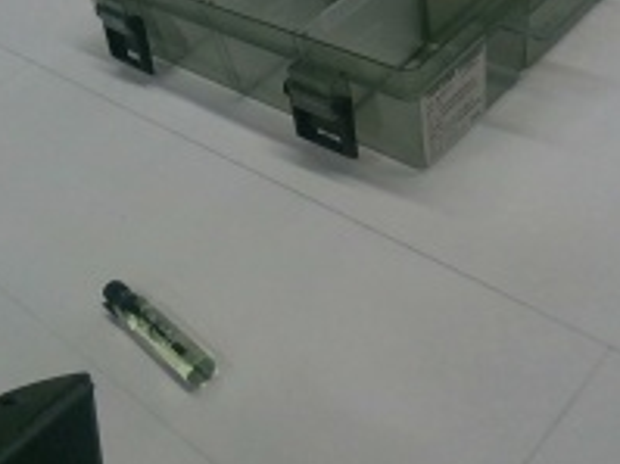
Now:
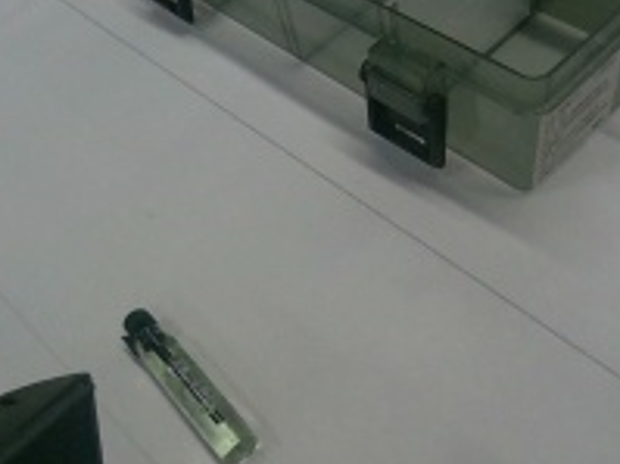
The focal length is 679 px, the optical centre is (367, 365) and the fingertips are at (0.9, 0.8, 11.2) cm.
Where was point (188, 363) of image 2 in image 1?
[156, 313]
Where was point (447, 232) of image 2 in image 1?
[362, 205]
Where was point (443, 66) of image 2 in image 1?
[345, 74]
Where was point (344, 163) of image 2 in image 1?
[279, 165]
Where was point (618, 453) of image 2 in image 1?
[501, 345]
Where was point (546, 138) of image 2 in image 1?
[430, 121]
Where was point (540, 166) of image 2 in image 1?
[429, 146]
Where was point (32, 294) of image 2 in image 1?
[26, 283]
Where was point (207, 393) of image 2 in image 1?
[172, 333]
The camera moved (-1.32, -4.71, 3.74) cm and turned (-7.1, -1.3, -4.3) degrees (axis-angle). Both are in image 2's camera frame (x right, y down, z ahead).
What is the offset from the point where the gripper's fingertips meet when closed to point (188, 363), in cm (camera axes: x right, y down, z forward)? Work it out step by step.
Same point in image 1: (156, 313)
Lens distortion: small
Corrected for the turn = (156, 313) rotated by (7.1, 1.3, 4.3) degrees = (177, 212)
Shift in y = 212 − 363 = -151 px
Pixels from centre = 212 − 365 = -153 px
Depth = (focal length × move down − pixels from centre × move ahead) ÷ shift = (679 × (-4.71) − (-153) × 3.74) ÷ (-151) = (-3198.09 − (-572.22)) ÷ (-151) = -2625.87 ÷ (-151) = 17.4 cm
Right of the camera = (x − centre x) × depth ÷ focal length = (188 − 367) × 17.4 ÷ 679 = -4.6 cm
Down from the camera = (y − centre y) × depth ÷ focal length = (363 − 365) × 17.4 ÷ 679 = -0.1 cm
From the fingertips = (right, down, depth) − fingertips = (-4.6, -0.1, 17.4) − (0.9, 0.8, 11.2) = (-5.5, -0.9, 6.2) cm
Between the fingers? no
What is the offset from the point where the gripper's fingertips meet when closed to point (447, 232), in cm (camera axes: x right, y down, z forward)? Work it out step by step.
Same point in image 1: (362, 205)
Lens distortion: small
Corrected for the turn = (362, 205) rotated by (7.1, 1.3, 4.3) degrees = (393, 114)
Shift in y = 114 − 232 = -118 px
Pixels from centre = 114 − 365 = -251 px
Depth = (focal length × move down − pixels from centre × move ahead) ÷ shift = (679 × (-4.71) − (-251) × 3.74) ÷ (-118) = (-3198.09 − (-938.74)) ÷ (-118) = -2259.35 ÷ (-118) = 19.1 cm
Right of the camera = (x − centre x) × depth ÷ focal length = (447 − 367) × 19.1 ÷ 679 = 2.3 cm
Down from the camera = (y − centre y) × depth ÷ focal length = (232 − 365) × 19.1 ÷ 679 = -3.7 cm
From the fingertips = (right, down, depth) − fingertips = (2.3, -3.7, 19.1) − (0.9, 0.8, 11.2) = (1.4, -4.5, 7.9) cm
Between the fingers? no
